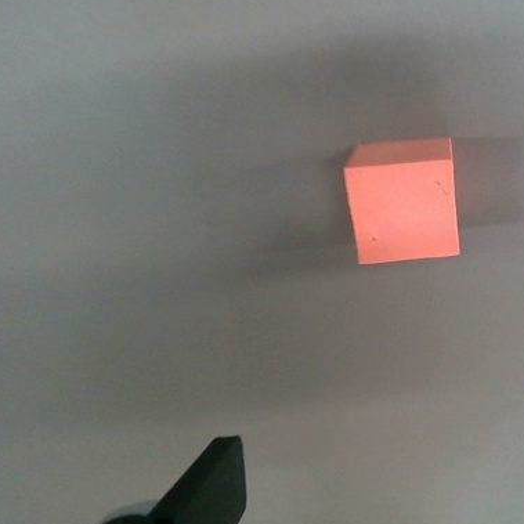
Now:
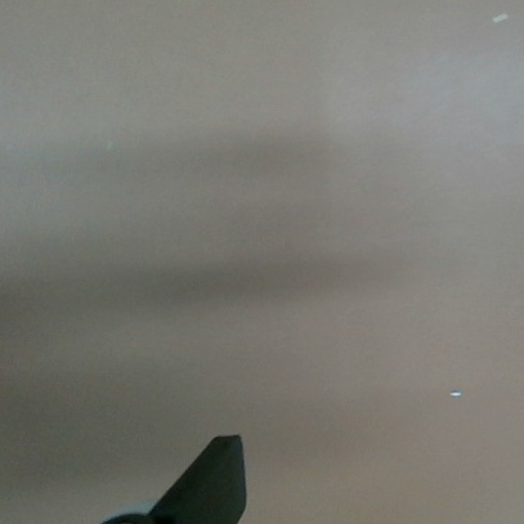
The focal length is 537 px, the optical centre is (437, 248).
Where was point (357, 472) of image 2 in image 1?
[264, 352]
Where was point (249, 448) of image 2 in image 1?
[131, 328]
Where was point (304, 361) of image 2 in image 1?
[166, 219]
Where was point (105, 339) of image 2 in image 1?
out of view
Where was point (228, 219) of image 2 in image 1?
[11, 28]
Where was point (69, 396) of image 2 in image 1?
out of view
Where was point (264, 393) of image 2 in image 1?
[129, 262]
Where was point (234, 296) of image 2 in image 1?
[55, 139]
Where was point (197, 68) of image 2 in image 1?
out of view
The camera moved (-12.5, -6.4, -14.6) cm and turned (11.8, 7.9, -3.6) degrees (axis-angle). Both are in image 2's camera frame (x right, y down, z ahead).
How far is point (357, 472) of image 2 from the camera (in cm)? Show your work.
Same point in image 1: (264, 352)
Lens distortion: small
Corrected for the turn = (264, 352) rotated by (-11.8, -7.9, 3.6) degrees = (152, 468)
Disparity in x = 152 - 357 = -205 px
Pixels from centre = 152 - 437 = -285 px
Depth = (focal length · move right - pixels from centre · move ahead) / disparity = (537 · (-12.5) - (-285) · (-14.6)) / (-205) = (-6712.5 - 4161) / (-205) = -10873.5 / (-205) = 53.0 cm
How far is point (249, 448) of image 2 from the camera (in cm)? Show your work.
Same point in image 1: (131, 328)
Lens distortion: small
Corrected for the turn = (131, 328) rotated by (-11.8, -7.9, 3.6) degrees = (-6, 435)
Disparity in x = -6 - 249 = -255 px
Pixels from centre = -6 - 437 = -443 px
Depth = (focal length · move right - pixels from centre · move ahead) / disparity = (537 · (-12.5) - (-443) · (-14.6)) / (-255) = (-6712.5 - 6467.8) / (-255) = -13180.3 / (-255) = 51.7 cm
